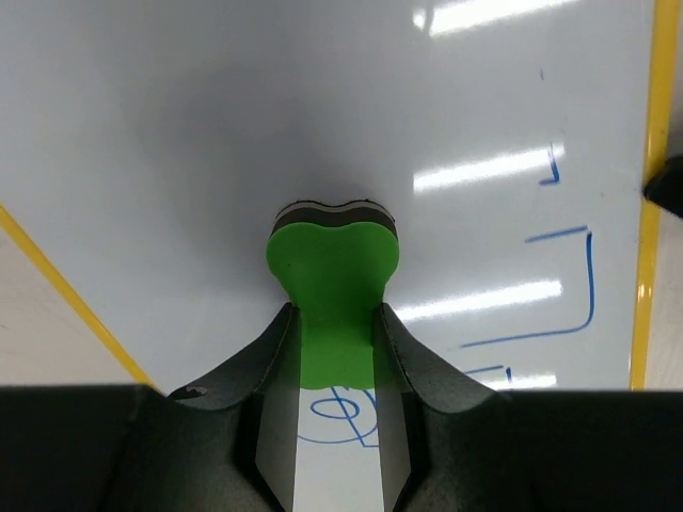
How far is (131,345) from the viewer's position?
7.04 inches

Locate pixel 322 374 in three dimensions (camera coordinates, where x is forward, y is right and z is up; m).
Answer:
(0.152, -0.008, -0.041)

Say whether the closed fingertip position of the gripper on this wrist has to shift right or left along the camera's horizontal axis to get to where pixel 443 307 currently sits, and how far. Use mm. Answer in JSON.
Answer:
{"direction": "right", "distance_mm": 39}

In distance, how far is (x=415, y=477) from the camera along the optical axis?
0.063 metres

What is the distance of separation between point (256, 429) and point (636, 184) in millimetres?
133

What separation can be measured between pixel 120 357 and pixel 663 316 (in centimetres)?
22.4

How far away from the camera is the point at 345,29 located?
0.109 meters

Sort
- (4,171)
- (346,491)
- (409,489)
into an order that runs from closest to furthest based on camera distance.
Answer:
(409,489) < (4,171) < (346,491)

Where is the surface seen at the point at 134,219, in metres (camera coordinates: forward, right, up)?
(0.143, -0.072, 0.015)

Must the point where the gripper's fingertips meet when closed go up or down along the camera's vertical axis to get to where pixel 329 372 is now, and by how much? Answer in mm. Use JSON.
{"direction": "down", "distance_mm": 23}

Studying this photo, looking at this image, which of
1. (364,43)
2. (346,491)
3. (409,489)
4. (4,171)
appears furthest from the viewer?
(346,491)

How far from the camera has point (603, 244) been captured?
0.142 m

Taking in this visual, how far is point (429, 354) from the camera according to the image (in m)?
0.097

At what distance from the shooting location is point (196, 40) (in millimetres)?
112

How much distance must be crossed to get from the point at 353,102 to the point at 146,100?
0.198ft

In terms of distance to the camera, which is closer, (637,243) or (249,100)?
(249,100)

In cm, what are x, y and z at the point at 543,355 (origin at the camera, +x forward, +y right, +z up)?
(17.2, 8.3, -3.8)

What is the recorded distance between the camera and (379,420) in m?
0.121

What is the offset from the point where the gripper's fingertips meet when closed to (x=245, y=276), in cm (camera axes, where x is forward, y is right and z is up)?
(0.5, -3.5, 1.2)

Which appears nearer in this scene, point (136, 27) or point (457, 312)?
point (136, 27)

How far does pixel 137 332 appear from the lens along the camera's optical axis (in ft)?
0.572

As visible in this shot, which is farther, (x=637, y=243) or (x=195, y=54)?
(x=637, y=243)

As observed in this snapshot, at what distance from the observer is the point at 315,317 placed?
139 millimetres

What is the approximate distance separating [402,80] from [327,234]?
0.157 ft

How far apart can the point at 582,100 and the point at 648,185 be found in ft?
0.121

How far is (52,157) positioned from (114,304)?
0.061 meters

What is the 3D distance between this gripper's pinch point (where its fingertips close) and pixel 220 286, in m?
0.047
